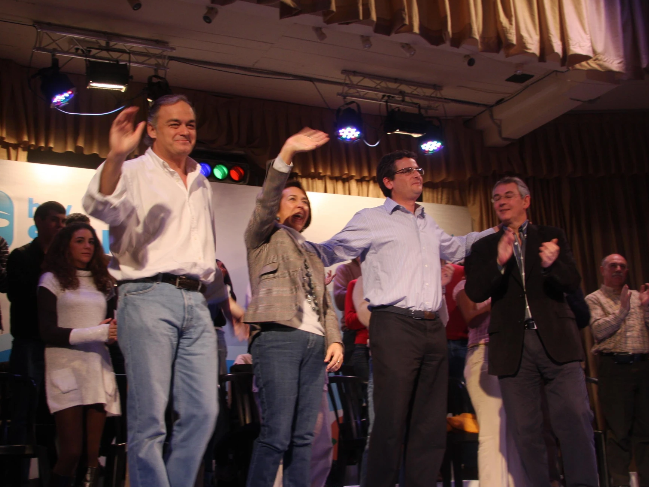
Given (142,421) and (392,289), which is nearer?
(142,421)

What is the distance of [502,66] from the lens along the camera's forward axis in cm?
662

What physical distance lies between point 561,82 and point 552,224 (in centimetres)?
180

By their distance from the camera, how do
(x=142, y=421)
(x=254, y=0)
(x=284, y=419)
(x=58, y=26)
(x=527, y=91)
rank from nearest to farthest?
(x=142, y=421), (x=284, y=419), (x=254, y=0), (x=58, y=26), (x=527, y=91)

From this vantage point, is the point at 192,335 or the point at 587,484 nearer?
the point at 192,335

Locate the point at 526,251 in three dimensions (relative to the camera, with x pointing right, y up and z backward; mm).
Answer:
(948, -37, -3315)

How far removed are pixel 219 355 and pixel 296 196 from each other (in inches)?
58.0

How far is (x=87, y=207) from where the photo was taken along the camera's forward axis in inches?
86.0

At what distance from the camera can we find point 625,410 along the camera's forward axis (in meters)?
5.11

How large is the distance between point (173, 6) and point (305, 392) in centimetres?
393

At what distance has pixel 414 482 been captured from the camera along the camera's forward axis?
2.77 metres

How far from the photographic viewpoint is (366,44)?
5.58 metres

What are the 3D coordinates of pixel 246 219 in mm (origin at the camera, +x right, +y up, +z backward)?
(-720, 217, -6532)

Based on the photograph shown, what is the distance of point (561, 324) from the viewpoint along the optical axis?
125 inches

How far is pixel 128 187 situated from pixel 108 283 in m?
1.20

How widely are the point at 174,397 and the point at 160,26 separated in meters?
4.41

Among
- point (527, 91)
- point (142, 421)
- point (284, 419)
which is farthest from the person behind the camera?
point (527, 91)

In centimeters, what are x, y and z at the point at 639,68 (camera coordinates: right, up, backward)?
(233, 130, -524)

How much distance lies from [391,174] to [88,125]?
3.95m

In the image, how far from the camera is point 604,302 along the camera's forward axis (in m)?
5.31

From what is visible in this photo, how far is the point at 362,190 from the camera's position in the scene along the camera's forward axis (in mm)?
7444

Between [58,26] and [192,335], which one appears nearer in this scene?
[192,335]

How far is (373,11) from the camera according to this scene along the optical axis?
444cm
